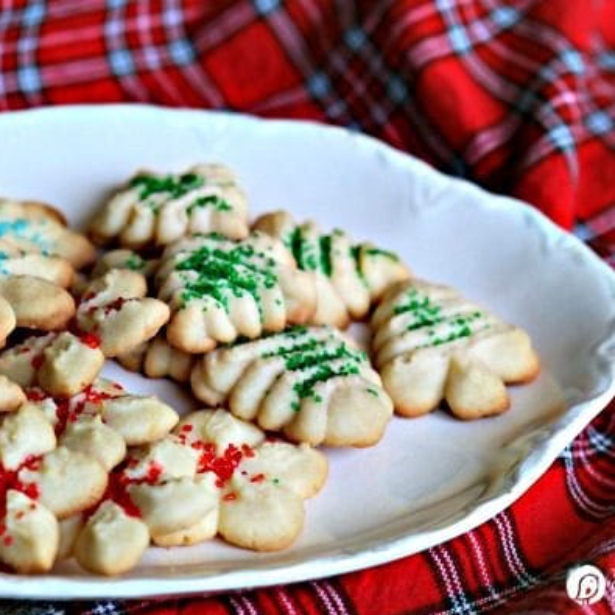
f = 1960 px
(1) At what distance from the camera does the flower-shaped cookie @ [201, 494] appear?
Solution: 39.5 centimetres.
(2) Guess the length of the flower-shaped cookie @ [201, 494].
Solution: 5.2 centimetres.
